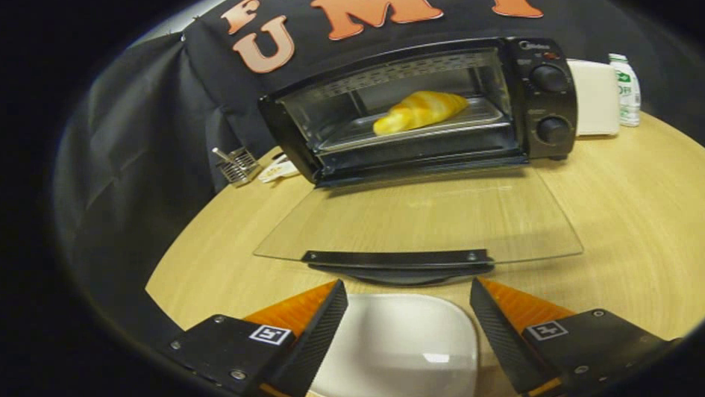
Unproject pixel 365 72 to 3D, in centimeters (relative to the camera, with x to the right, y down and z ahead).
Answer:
(0.6, -15.5, 23.1)

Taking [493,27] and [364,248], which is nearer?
[364,248]

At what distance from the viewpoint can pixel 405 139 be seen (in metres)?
0.276

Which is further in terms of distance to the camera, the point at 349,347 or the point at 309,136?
the point at 309,136

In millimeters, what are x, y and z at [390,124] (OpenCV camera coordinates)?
(42, -101, 275)

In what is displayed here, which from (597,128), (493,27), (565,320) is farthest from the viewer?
(493,27)

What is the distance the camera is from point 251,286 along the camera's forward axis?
28.2 cm

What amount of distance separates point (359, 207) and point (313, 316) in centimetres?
21.4

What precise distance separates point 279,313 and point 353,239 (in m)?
0.169

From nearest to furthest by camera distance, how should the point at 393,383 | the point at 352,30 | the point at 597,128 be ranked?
the point at 393,383 → the point at 597,128 → the point at 352,30

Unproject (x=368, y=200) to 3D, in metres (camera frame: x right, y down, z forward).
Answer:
(0.020, 0.003, 0.315)

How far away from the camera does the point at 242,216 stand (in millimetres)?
463

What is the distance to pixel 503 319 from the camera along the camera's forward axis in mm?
79

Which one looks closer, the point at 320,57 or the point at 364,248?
the point at 364,248

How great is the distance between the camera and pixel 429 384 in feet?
0.357

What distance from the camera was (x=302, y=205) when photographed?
37.4 cm

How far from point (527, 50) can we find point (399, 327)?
0.967 ft

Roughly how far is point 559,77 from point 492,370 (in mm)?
287

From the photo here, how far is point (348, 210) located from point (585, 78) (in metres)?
0.410

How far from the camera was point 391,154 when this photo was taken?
303 mm

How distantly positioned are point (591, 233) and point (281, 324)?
0.800 ft

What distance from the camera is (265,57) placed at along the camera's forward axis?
0.716 metres

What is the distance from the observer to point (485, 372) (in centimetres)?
10.1
